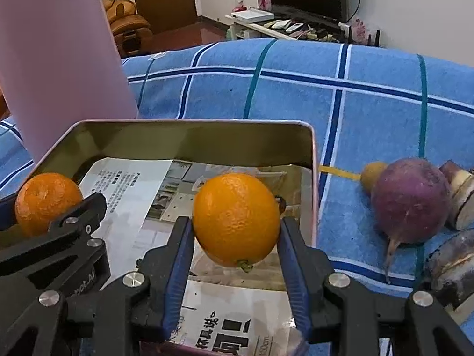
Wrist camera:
[request] From where this photo was taken, how far away is the blue checked cloth near (394, 109), in inches? Round it. Leave out the unit.
[reply] 8
[request] Could you tell me whether the smooth orange near (236, 219) would fit into a gap 0.6 inches wide?
[reply] no
[request] I'd like the distance from the camera to the smooth orange near (236, 219). (Unit: inches) Round it. Leave out the unit.
[reply] 4
